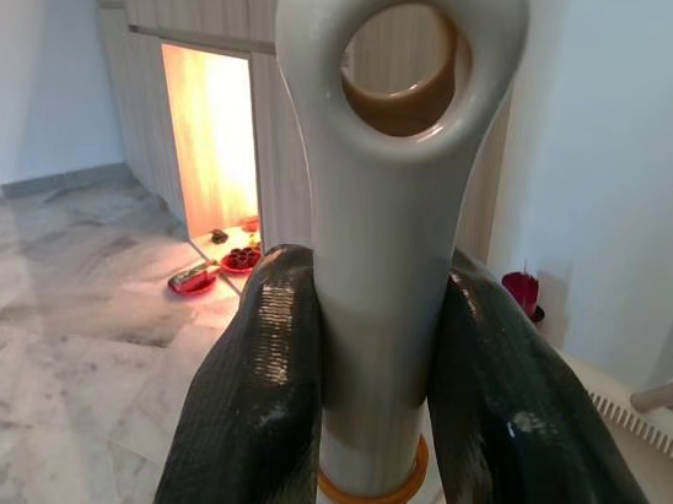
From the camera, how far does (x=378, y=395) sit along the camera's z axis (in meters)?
0.082

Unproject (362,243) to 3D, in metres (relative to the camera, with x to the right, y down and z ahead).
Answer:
(0.004, -0.001, 0.066)

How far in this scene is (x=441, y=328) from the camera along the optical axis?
0.076 m

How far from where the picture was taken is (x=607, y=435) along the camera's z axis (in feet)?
0.195

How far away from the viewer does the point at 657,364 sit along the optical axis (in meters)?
0.966

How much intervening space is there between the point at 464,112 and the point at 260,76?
1058mm

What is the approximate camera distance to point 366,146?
60 mm

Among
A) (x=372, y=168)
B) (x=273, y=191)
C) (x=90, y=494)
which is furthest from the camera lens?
(x=273, y=191)

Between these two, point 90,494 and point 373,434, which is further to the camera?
point 90,494

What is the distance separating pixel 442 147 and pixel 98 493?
1.103m

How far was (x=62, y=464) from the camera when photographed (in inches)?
39.38

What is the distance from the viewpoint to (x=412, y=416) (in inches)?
3.44

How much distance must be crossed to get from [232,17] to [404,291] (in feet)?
3.785

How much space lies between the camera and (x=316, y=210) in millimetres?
70

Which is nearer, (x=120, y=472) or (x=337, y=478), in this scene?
(x=337, y=478)

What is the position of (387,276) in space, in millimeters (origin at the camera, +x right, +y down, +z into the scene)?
(7, 3, 69)

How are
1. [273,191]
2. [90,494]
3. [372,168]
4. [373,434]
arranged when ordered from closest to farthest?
[372,168], [373,434], [90,494], [273,191]

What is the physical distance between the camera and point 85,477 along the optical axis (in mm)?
974

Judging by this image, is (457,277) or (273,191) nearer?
(457,277)

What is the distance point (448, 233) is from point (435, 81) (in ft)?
0.067

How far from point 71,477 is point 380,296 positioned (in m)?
1.127

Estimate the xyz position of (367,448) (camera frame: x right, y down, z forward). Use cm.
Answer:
(0.6, 3.6, 9.2)

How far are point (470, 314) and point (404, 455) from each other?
0.040 m
